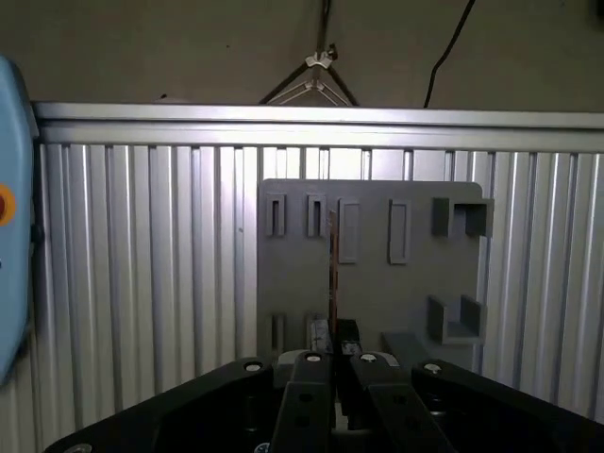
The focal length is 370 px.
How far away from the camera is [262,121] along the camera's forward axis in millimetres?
342

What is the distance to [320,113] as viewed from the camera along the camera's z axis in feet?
1.119

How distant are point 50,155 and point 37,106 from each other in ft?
0.147

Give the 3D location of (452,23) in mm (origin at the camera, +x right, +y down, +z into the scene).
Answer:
(441, -610, 1086)

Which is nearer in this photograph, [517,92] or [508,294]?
[508,294]

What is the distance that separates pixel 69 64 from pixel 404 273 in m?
1.168

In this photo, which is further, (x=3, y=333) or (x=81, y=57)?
(x=81, y=57)

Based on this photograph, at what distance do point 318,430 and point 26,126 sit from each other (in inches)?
13.59

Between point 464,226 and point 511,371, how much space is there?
157 millimetres

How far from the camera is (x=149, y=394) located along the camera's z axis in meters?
0.361

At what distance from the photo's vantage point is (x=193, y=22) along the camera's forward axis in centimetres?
105.7

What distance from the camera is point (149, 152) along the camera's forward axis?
13.53 inches

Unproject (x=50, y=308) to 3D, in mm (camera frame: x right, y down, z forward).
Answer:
(-242, 75, 355)

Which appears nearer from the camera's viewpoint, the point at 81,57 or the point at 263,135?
the point at 263,135

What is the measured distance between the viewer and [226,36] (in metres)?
1.059

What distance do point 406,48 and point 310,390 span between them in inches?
46.76

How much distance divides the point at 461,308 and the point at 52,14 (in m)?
1.312

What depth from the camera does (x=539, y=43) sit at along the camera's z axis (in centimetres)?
109.4

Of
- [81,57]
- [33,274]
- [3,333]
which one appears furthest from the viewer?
[81,57]

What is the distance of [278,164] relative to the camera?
346 mm

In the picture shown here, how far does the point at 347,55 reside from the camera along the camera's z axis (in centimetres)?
108.9

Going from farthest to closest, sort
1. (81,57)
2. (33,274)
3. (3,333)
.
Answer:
1. (81,57)
2. (33,274)
3. (3,333)

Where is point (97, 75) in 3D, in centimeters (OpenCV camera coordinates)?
(-59.0, -44.8, 106.3)
